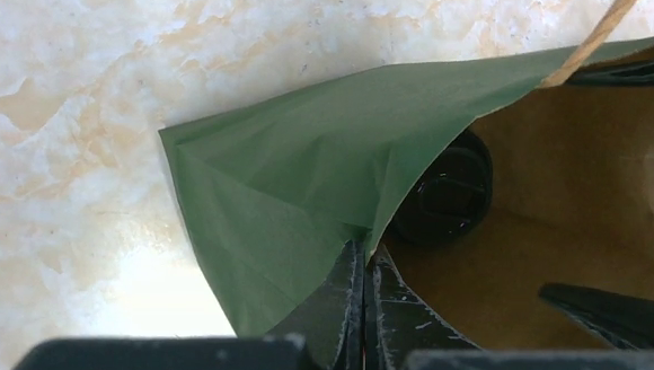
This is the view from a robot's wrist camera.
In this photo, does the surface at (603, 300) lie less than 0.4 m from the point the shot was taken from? yes
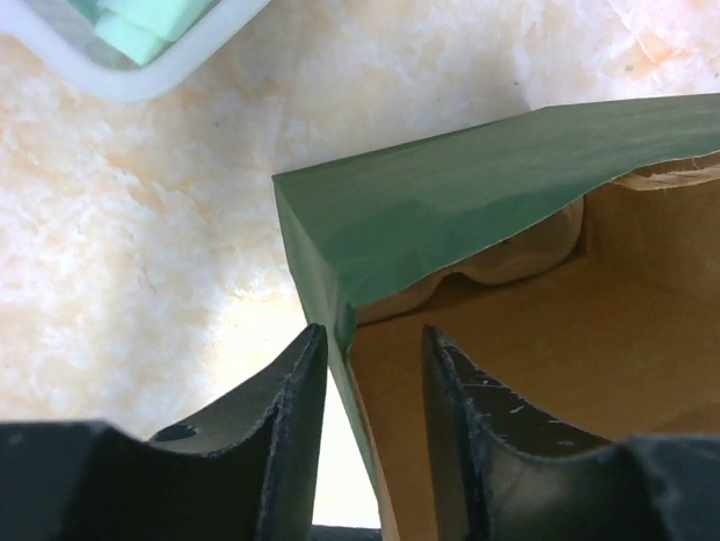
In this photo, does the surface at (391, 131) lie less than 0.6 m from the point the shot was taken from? yes
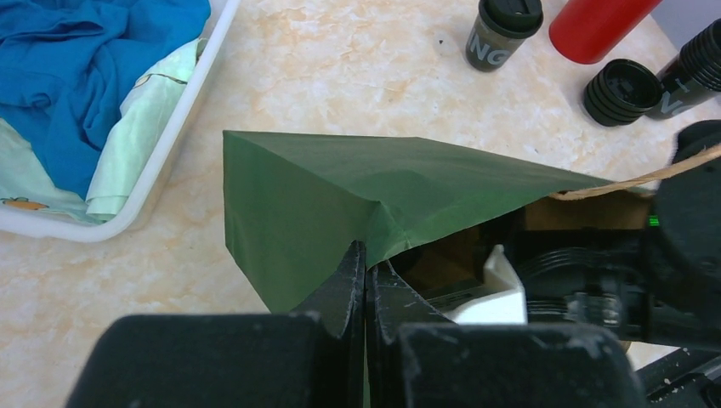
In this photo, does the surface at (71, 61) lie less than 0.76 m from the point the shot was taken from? yes
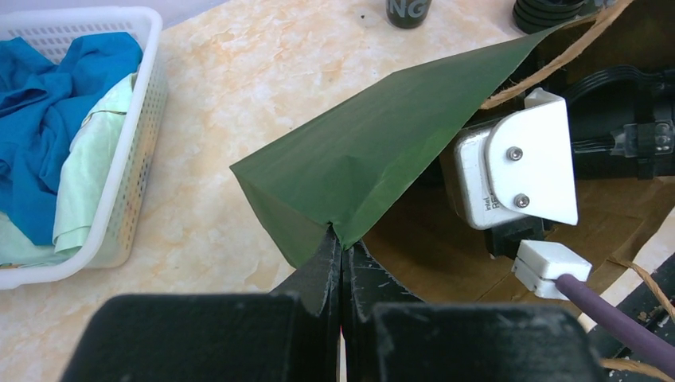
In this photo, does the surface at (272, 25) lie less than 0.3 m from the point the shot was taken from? no
